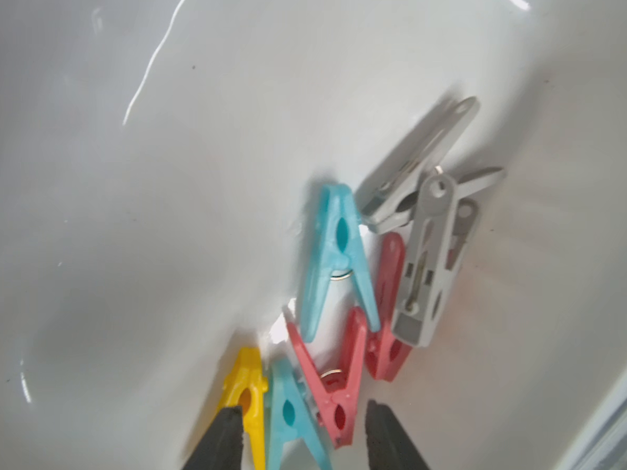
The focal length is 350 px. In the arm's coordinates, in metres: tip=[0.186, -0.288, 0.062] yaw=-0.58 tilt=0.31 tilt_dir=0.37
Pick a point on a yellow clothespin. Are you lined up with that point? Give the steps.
Yellow clothespin: at (244, 387)
Where the gripper would land: (255, 312)
Offset right in the image ≈ -0.006 m
Offset up in the image ≈ -0.024 m
Image right, in the arm's axes = (cos(yaw), sin(yaw)) = (cos(-0.58), sin(-0.58)) = (0.836, -0.548)
Image up, in the arm's axes = (-sin(yaw), cos(yaw)) = (0.548, 0.836)
Move = offset right × image right + offset up × image up = -0.006 × (0.836, -0.548) + (-0.024) × (0.548, 0.836) = (-0.018, -0.017) m
Goal = tip + move = (0.186, -0.288) + (-0.018, -0.017) = (0.168, -0.305) m
Length of the move = √((-0.018)² + (-0.017)²) = 0.025 m
Lined up (within 0.02 m)? 0.025 ≥ 0.02, so no
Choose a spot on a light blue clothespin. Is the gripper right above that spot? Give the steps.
Light blue clothespin: at (339, 253)
Where the gripper would land: (255, 312)
Offset right in the image ≈ 0.030 m
Offset up in the image ≈ 0.025 m
Image right, in the arm's axes = (cos(yaw), sin(yaw)) = (cos(-0.58), sin(-0.58)) = (0.836, -0.548)
Image up, in the arm's axes = (-sin(yaw), cos(yaw)) = (0.548, 0.836)
Move = offset right × image right + offset up × image up = 0.030 × (0.836, -0.548) + 0.025 × (0.548, 0.836) = (0.039, 0.004) m
Goal = tip + move = (0.186, -0.288) + (0.039, 0.004) = (0.225, -0.284) m
Length of the move = √(0.039² + 0.004²) = 0.039 m
Lined up (within 0.02 m)? 0.039 ≥ 0.02, so no
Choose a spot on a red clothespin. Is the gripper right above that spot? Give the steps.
Red clothespin: at (388, 352)
Where the gripper would land: (255, 312)
Offset right in the image ≈ 0.053 m
Offset up in the image ≈ -0.018 m
Image right, in the arm's axes = (cos(yaw), sin(yaw)) = (cos(-0.58), sin(-0.58)) = (0.836, -0.548)
Image up, in the arm's axes = (-sin(yaw), cos(yaw)) = (0.548, 0.836)
Move = offset right × image right + offset up × image up = 0.053 × (0.836, -0.548) + (-0.018) × (0.548, 0.836) = (0.034, -0.044) m
Goal = tip + move = (0.186, -0.288) + (0.034, -0.044) = (0.220, -0.332) m
Length of the move = √(0.034² + (-0.044)²) = 0.056 m
Lined up (within 0.02 m)? 0.056 ≥ 0.02, so no
